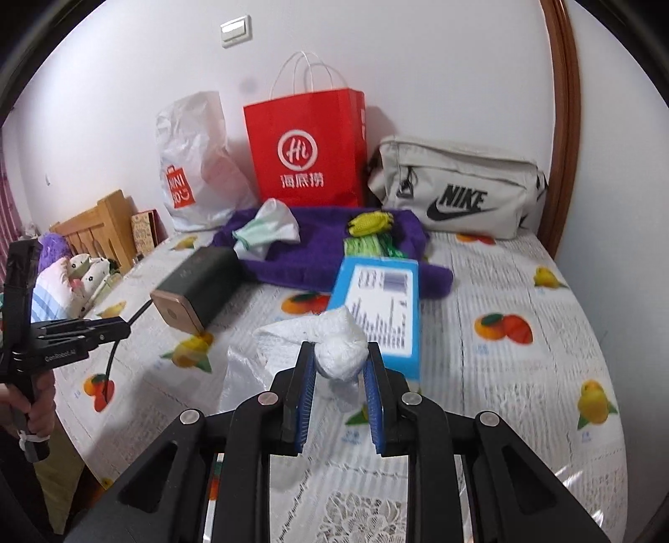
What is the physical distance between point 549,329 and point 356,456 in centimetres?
28.6

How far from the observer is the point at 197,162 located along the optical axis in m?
0.427

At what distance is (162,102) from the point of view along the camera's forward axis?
509 mm

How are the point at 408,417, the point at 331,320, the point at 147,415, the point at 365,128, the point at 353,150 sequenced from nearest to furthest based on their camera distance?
the point at 408,417 → the point at 331,320 → the point at 147,415 → the point at 353,150 → the point at 365,128

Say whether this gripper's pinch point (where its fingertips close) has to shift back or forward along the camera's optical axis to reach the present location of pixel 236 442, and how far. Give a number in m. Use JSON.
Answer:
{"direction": "back", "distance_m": 0.075}

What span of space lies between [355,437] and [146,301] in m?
0.404

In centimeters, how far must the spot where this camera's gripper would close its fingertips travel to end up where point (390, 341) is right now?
8.6

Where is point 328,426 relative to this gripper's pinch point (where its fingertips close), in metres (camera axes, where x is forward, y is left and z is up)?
(0.072, 0.011, -0.089)

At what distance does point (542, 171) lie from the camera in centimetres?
44.8

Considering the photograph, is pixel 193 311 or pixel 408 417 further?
pixel 193 311

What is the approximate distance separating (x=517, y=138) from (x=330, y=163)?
0.454m

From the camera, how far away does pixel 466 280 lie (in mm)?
348

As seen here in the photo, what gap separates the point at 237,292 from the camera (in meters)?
0.363

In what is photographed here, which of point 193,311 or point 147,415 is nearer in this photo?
point 147,415

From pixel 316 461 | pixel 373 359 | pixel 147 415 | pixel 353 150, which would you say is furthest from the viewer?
pixel 353 150

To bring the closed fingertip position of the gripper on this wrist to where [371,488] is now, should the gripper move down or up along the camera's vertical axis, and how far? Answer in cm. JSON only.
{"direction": "down", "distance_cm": 12.2}

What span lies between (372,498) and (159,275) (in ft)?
1.665

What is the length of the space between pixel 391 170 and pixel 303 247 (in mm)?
229

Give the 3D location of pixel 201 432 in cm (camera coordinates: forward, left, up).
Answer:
(5.8, 4.0, -4.3)

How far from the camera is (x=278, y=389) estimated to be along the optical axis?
0.082m

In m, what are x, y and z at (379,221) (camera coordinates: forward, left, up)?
(0.359, -0.057, 0.090)

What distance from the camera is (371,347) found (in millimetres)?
109

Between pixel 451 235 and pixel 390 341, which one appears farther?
pixel 451 235

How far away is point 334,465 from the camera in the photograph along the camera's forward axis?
17.1 centimetres

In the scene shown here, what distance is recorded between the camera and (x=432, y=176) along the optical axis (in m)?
0.419

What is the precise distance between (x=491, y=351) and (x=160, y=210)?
104.4 centimetres

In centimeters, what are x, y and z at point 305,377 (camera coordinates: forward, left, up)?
(8.8, 1.3, -3.4)
